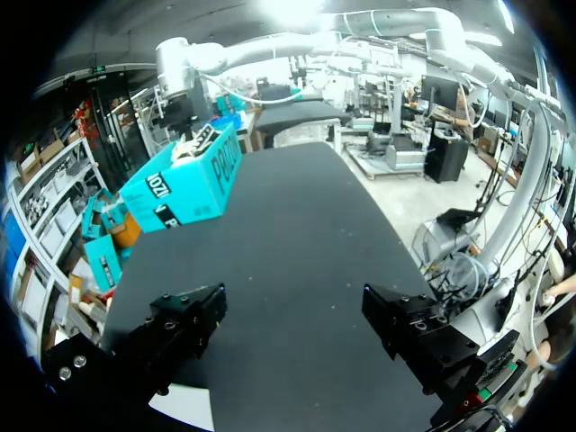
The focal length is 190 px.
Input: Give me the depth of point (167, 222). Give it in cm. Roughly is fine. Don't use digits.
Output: forty-three centimetres
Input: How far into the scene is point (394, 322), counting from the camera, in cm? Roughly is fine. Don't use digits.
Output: seven centimetres
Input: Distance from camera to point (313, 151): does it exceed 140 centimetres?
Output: no
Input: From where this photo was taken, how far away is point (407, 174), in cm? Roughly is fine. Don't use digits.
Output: one hundred eighty-eight centimetres
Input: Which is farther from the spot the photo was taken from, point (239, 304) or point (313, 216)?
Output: point (313, 216)
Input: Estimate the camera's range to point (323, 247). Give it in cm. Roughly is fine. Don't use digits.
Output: thirty-five centimetres
